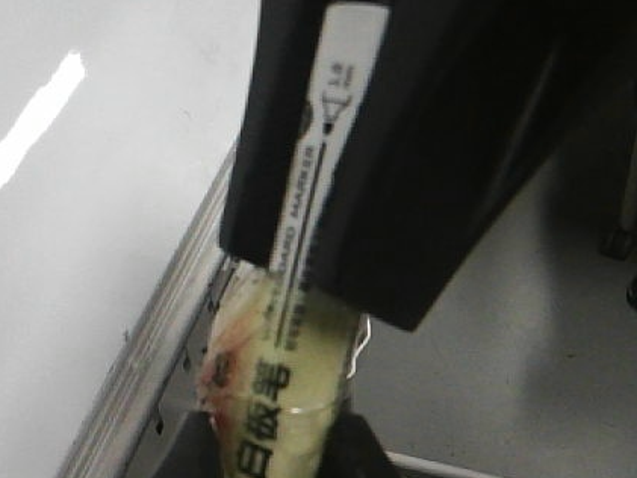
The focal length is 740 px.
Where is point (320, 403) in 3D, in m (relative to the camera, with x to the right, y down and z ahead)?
(0.000, 0.024, 0.108)

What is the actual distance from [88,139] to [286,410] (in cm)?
19.4

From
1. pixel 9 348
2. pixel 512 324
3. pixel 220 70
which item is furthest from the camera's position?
pixel 512 324

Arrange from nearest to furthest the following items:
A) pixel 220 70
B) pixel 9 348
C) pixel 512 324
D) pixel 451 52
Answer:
pixel 451 52 < pixel 9 348 < pixel 220 70 < pixel 512 324

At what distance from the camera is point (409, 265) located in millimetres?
107

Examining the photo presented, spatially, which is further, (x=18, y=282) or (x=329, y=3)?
(x=18, y=282)

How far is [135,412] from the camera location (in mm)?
254

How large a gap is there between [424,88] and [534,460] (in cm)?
106.1

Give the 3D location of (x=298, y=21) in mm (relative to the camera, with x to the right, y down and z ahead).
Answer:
(-3, -31, 107)

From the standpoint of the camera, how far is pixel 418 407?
1.115 meters

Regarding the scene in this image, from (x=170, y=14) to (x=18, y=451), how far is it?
189 mm

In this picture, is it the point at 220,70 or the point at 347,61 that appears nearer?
the point at 347,61

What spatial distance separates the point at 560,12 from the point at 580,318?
118.9cm

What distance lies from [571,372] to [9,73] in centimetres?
105.6

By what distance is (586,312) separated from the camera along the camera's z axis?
122.9 centimetres

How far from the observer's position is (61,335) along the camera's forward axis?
0.809 ft

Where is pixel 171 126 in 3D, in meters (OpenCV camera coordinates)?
(-0.061, -0.047, 0.306)

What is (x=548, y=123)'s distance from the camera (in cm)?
10.8

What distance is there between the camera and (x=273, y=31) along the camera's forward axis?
0.372 feet

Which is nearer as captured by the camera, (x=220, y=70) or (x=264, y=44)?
(x=264, y=44)

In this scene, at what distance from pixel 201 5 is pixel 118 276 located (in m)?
0.138

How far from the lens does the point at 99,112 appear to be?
27.8 centimetres

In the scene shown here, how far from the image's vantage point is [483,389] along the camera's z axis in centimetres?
113.5
